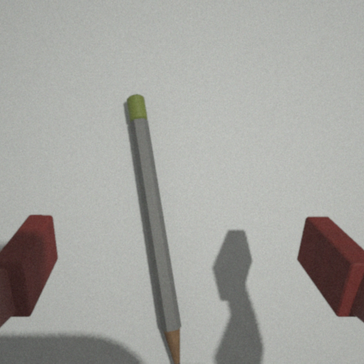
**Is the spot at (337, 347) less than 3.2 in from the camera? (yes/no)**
no

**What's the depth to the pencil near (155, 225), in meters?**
0.155 m

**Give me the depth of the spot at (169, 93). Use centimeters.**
17.9 cm

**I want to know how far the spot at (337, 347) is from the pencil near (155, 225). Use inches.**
4.4 in

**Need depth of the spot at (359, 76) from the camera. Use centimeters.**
19.4 cm

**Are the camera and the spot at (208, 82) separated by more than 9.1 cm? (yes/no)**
yes

